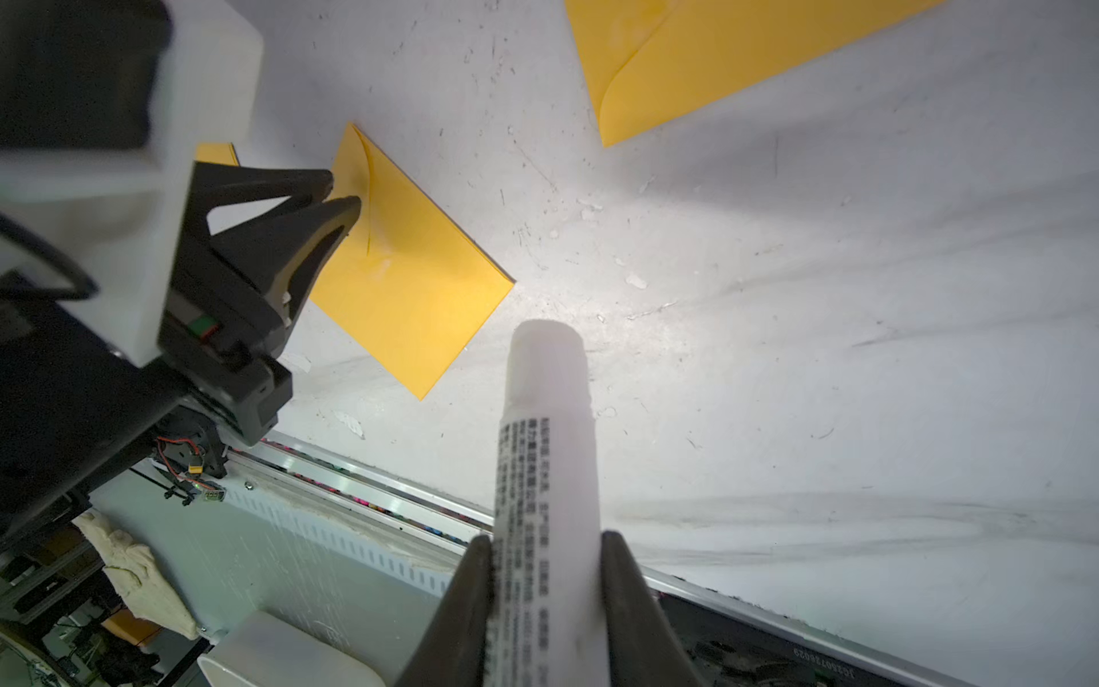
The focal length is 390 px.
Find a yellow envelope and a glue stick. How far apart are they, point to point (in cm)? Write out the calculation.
Yellow envelope: pixel (410, 287), depth ≈ 22.0 cm
Glue stick: pixel (547, 619), depth ≈ 6.8 cm
Gap in the image plane ≈ 10.5 cm
Depth gap = 22.0 - 6.8 = 15.2 cm
Total distance = sqrt(gap in the image plane^2 + depth gap^2) = sqrt(10.5^2 + 15.2^2) = 18.5 cm
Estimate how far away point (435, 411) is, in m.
0.258
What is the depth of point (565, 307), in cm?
19.6
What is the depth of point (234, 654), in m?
0.480
